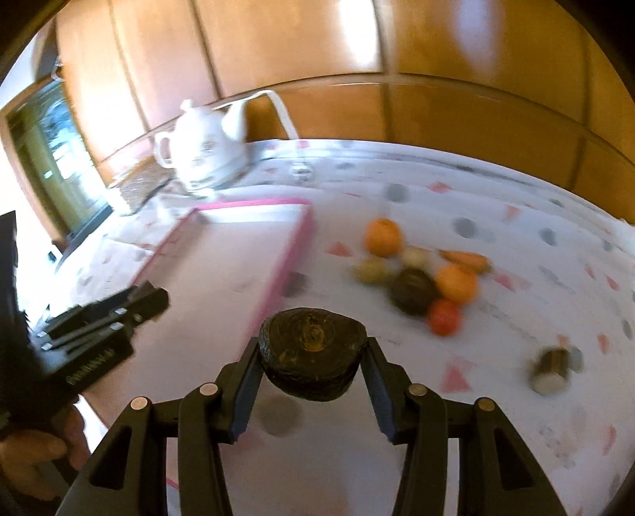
If a robot cleared objects in order of distance from the camera, farthest first, would the red fruit @ [445, 316] be cleared before the dark round fruit @ [312, 353]?
yes
To set a cup at the far right of the pair in the image, next to which object should it go, the dark round fruit @ [312, 353] or the red fruit @ [445, 316]?
the red fruit
If the red fruit @ [445, 316] and the dark round fruit @ [312, 353] swapped places, would the red fruit @ [445, 316] look bigger to the camera afterward?
yes
To make space for a caption beside the red fruit @ [445, 316], away from the dark round fruit @ [312, 353], should the image be padded on the left or right edge?
right
